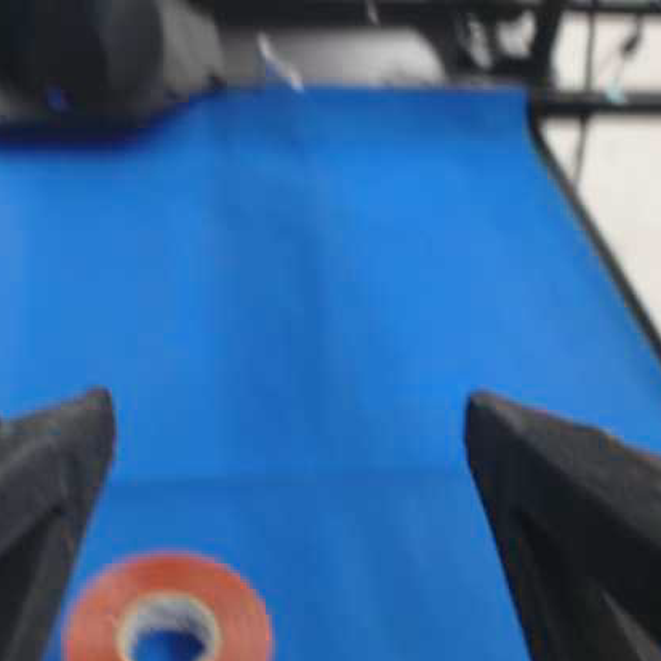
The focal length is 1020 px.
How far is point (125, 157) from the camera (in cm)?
63.5
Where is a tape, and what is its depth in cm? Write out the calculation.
Location: (192, 596)
Endpoints: (64, 639), (271, 639)
Size in pixels = 271 - 64 = 207 px
True size: about 7.5 cm
Distance = focal length * true size / size in pixels = 1020 * 7.5 / 207 = 37.0 cm
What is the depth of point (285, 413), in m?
0.49
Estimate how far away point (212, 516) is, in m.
0.45
